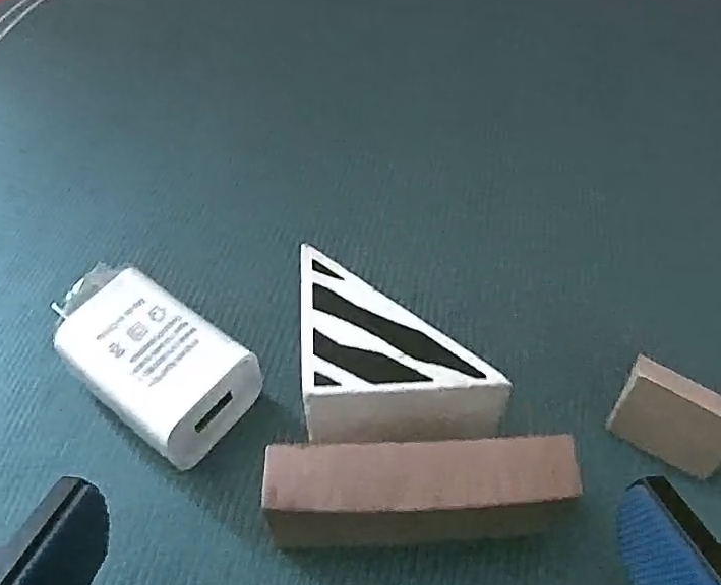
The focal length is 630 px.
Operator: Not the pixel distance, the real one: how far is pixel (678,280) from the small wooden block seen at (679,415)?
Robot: Best guess: 6.6 cm.
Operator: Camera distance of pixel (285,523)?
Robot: Roughly 10.8 cm from the viewpoint.
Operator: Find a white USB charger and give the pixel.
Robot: (161,365)
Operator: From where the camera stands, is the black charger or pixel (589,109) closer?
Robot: I can't find the black charger in this picture.
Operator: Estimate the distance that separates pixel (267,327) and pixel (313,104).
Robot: That's roughly 10.6 cm.
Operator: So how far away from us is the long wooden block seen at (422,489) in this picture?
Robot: About 10.6 cm.
